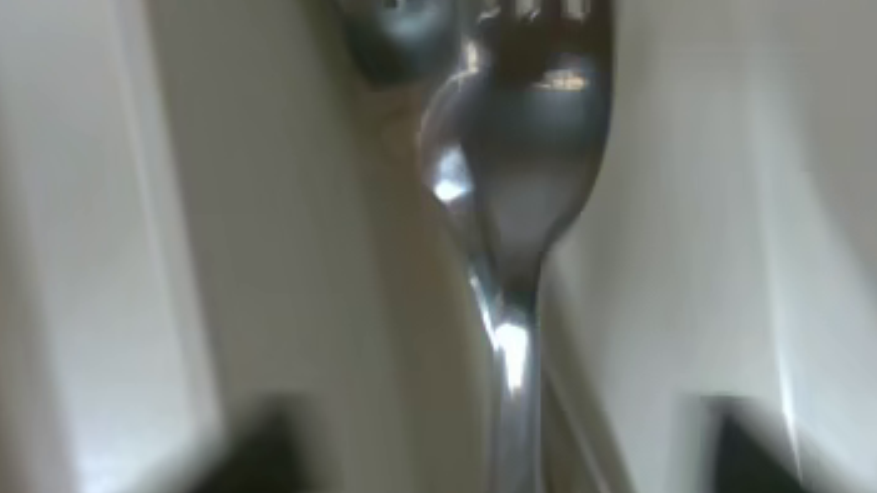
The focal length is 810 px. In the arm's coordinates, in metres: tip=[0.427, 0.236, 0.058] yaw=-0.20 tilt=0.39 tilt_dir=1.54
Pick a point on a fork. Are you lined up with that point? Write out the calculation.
Fork: pixel (514, 130)
Spot straight below the gripper: (516, 308)
Offset right in the image ≈ -0.001 m
Offset up in the image ≈ 0.034 m
Image right, in the arm's axes = (cos(yaw), sin(yaw)) = (cos(-0.20), sin(-0.20)) = (0.980, -0.199)
Image up, in the arm's axes = (-sin(yaw), cos(yaw)) = (0.199, 0.980)
Move = offset right * image right + offset up * image up = -0.001 * (0.980, -0.199) + 0.034 * (0.199, 0.980) = (0.006, 0.034) m
Goal = tip + move = (0.427, 0.236) + (0.006, 0.034) = (0.433, 0.270) m
Distance to move = sqrt(0.006^2 + 0.034^2) = 0.035 m
Lined up (within 0.02 m)? 0.035 >= 0.02, so no
